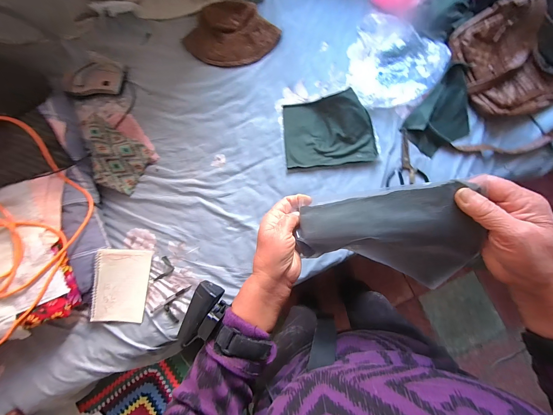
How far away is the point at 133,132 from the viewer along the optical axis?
79.0cm

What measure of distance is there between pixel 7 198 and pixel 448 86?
1.234m

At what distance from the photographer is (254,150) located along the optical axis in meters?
0.776

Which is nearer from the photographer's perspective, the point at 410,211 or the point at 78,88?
the point at 410,211

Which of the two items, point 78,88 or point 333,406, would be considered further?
point 78,88

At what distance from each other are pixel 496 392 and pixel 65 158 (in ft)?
3.256

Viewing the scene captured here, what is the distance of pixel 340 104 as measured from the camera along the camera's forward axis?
2.356ft

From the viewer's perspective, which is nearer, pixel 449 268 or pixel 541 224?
pixel 541 224

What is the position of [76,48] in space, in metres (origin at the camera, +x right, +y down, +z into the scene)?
(-0.620, -0.495, 0.755)

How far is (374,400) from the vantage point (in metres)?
0.187

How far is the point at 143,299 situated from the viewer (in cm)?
75.7

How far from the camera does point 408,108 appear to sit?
2.452 feet

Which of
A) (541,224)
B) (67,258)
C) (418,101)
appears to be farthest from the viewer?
(418,101)

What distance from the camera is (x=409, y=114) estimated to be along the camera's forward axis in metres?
0.742

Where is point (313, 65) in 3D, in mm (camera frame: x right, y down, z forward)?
(119, -462, 793)

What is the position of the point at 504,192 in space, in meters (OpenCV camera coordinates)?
(0.216, -0.014, 0.230)

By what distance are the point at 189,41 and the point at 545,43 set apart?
3.342 ft

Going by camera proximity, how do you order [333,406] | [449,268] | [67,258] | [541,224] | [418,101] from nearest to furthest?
[333,406], [541,224], [449,268], [67,258], [418,101]

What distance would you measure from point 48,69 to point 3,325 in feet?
2.534

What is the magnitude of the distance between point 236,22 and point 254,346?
3.024 feet

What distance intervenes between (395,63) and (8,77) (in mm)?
1174

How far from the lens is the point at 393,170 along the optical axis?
2.409ft

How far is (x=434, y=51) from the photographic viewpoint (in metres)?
0.694
